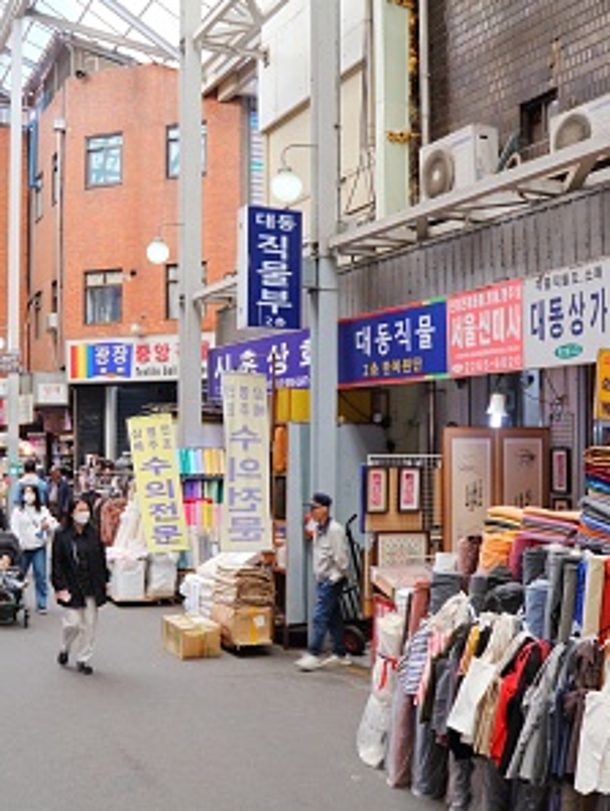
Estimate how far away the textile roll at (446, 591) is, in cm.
699.6
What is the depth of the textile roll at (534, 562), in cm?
634.8
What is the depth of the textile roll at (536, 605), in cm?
599.2
